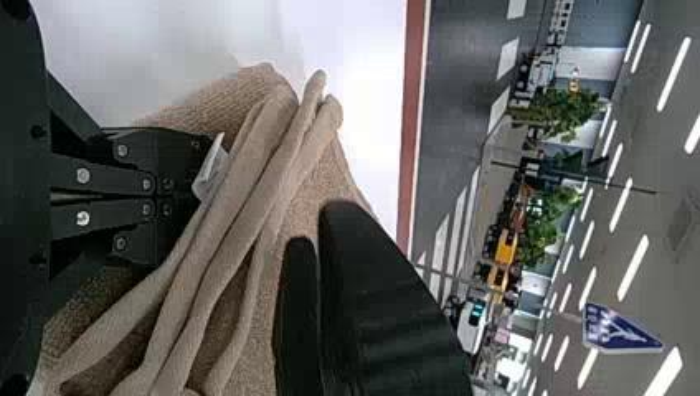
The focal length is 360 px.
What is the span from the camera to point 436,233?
4.259m

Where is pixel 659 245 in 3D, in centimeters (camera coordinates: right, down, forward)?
(446.7, 70.2, 510.9)

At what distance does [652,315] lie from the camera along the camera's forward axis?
4723 mm

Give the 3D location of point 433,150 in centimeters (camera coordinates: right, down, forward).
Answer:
(80.2, -43.9, 344.9)

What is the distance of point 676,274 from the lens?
4441 mm

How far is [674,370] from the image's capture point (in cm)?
389.7

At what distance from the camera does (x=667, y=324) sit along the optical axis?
4.317 metres

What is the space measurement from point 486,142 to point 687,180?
2.651 metres

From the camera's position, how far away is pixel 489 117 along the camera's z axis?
216.79 inches

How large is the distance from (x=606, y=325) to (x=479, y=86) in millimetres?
2965

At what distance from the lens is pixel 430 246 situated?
4143 millimetres

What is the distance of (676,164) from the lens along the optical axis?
530.3 centimetres

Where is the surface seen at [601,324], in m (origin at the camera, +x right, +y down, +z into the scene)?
(1.902, 0.967, 2.676)

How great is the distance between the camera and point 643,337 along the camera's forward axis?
2.580 metres
